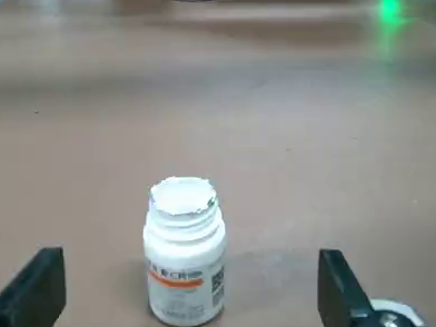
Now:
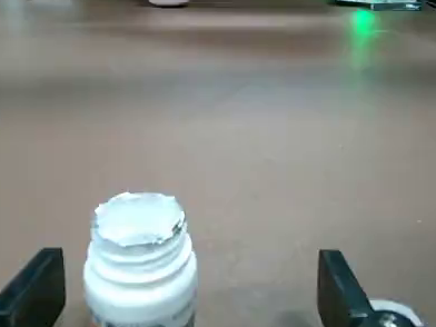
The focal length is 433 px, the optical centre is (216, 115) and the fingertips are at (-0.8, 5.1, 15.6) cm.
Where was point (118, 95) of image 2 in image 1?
[151, 90]
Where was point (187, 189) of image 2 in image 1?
[216, 177]
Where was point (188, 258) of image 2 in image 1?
[219, 225]
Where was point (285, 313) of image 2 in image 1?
[297, 272]
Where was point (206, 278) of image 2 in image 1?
[233, 244]
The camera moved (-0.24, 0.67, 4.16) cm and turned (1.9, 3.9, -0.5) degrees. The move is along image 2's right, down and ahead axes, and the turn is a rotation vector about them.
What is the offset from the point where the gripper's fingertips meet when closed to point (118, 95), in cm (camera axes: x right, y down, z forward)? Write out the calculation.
Match in image 1: (151, 90)
Lens distortion: small
Without the rotation = (151, 90) rotated by (-1.9, -3.9, 0.5) degrees = (121, 103)
Shift in y = 103 - 95 = 8 px, too small to triangulate
Depth ≈ 39.4 cm
Right of the camera = (x - centre x) × depth / focal length = (118 - 216) × 39.4 / 433 = -8.9 cm
Down from the camera = (y - centre y) × depth / focal length = (95 - 115) × 39.4 / 433 = -1.8 cm
From the fingertips = (right, down, depth) - fingertips = (-8.9, -1.8, 39.4) - (-0.8, 5.1, 15.6) = (-8.1, -6.9, 23.8) cm
If I closed now, would that point be between the fingertips? no
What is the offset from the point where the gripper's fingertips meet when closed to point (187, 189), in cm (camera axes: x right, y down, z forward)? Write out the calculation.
Match in image 1: (216, 177)
Lens distortion: small
Without the rotation = (216, 177) rotated by (-1.9, -3.9, 0.5) degrees = (186, 192)
Shift in y = 192 - 189 = 3 px, too small to triangulate
Depth ≈ 24.4 cm
Right of the camera = (x - centre x) × depth / focal length = (187 - 216) × 24.4 / 433 = -1.6 cm
Down from the camera = (y - centre y) × depth / focal length = (189 - 115) × 24.4 / 433 = 4.2 cm
From the fingertips = (right, down, depth) - fingertips = (-1.6, 4.2, 24.4) - (-0.8, 5.1, 15.6) = (-0.8, -0.9, 8.8) cm
If I closed now, would that point be between the fingertips? no
